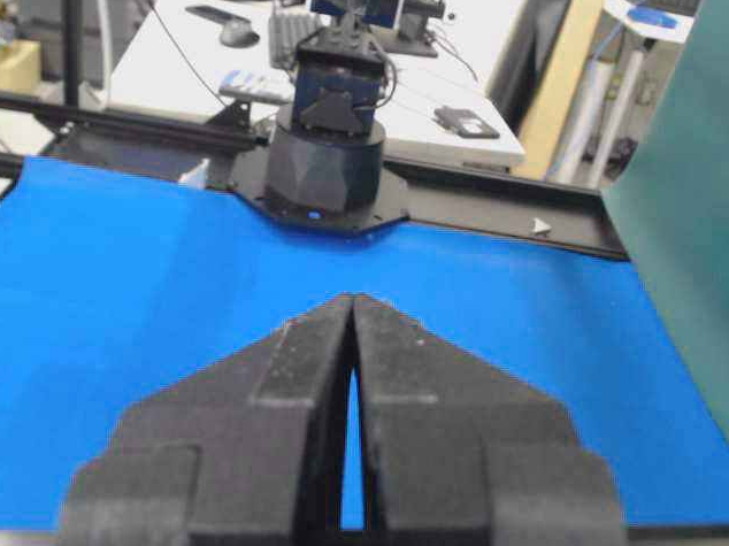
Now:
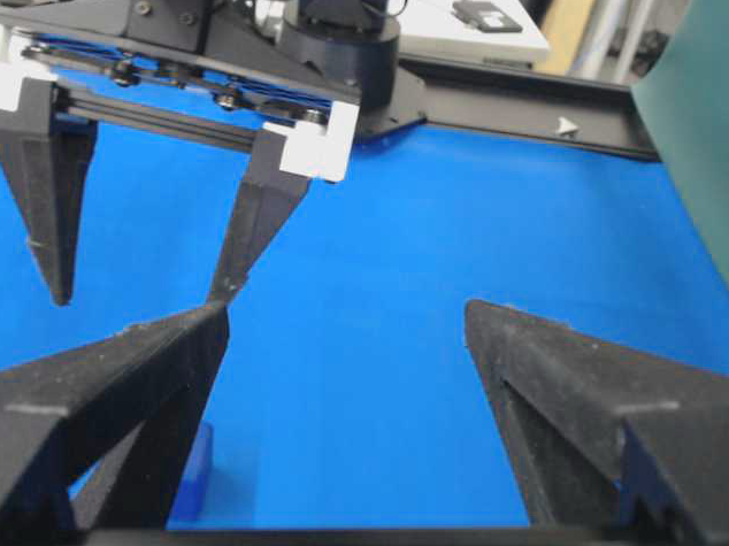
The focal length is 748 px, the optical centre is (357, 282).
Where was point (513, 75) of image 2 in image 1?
[492, 178]
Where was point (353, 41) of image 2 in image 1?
[343, 144]
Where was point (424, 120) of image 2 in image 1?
[407, 217]
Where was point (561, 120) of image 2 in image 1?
[536, 220]
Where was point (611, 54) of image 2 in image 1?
[585, 159]
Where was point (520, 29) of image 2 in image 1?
[497, 135]
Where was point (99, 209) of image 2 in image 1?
[96, 294]
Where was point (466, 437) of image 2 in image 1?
hidden
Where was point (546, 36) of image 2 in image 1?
[522, 142]
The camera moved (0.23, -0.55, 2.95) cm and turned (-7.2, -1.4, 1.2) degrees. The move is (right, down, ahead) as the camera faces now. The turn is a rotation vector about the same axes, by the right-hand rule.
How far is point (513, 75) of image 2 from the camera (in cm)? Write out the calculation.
Match in image 1: (492, 178)
Lens distortion: small
With the camera's turn undone = (492, 178) rotated by (7.2, 1.4, -1.2) degrees = (512, 76)
Shift in x = 512 − 513 = -1 px, too small to triangulate
Depth by eye ≈ 86.9 cm
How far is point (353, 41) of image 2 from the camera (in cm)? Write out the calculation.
Match in image 1: (343, 144)
Lens distortion: small
With the camera's turn undone = (343, 144) rotated by (7.2, 1.4, -1.2) degrees = (357, 44)
Shift in x = 357 − 353 = 4 px, too small to triangulate
Depth by eye ≈ 69.9 cm
